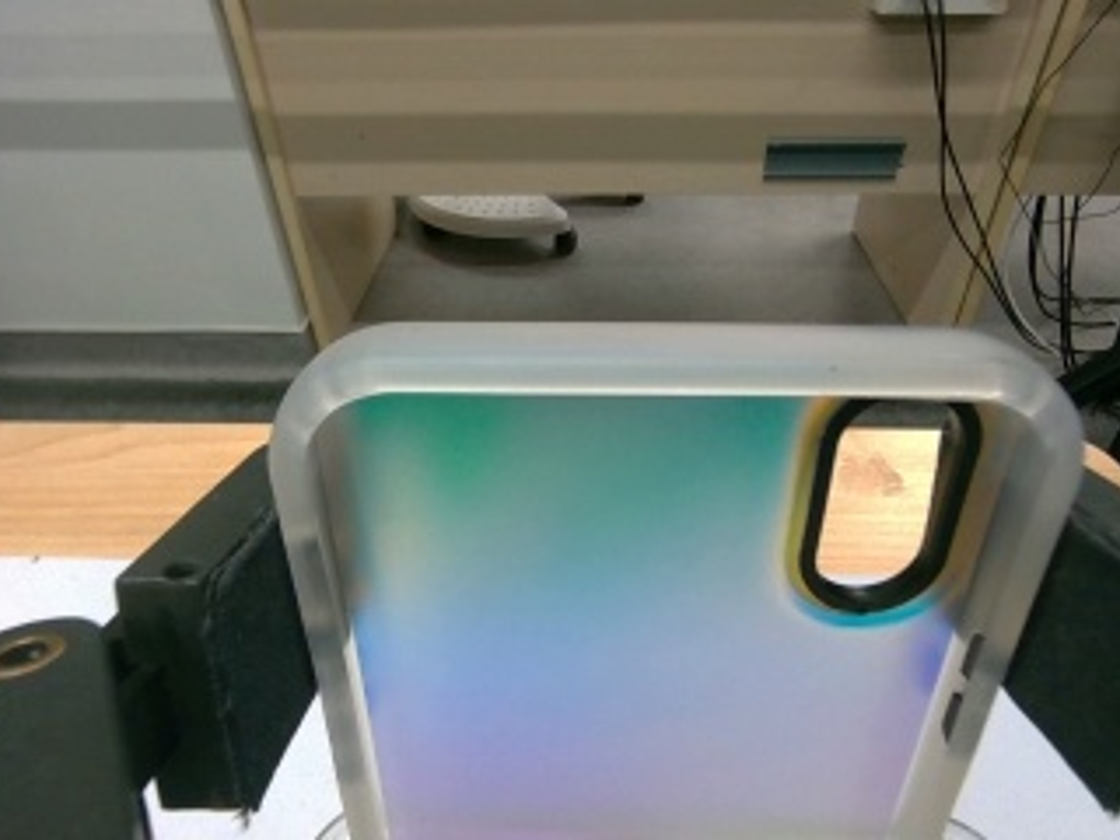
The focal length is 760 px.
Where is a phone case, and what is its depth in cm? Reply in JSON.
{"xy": [603, 673], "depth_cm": 7.9}
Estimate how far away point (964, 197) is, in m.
1.212
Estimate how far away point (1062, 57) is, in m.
1.080
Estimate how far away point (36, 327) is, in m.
1.420
